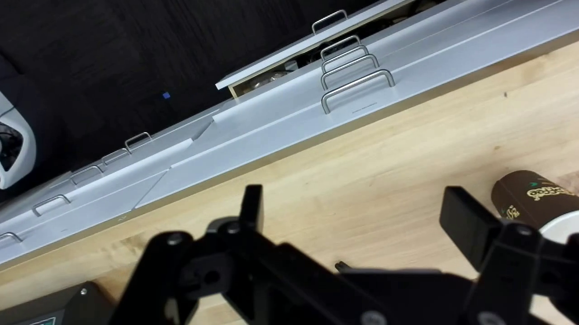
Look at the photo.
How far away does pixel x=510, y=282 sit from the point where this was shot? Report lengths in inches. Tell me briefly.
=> From where the picture was taken, pixel x=510, y=282 is about 3.3 inches away.
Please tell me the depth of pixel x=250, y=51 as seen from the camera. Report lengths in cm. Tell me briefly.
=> The distance between the lens and pixel x=250, y=51 is 118.9 centimetres.
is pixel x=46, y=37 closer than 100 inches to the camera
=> Yes
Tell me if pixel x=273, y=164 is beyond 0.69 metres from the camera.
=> No
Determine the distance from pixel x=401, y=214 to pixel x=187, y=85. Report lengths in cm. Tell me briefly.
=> The vector from pixel x=401, y=214 to pixel x=187, y=85 has a length of 104.9 centimetres.
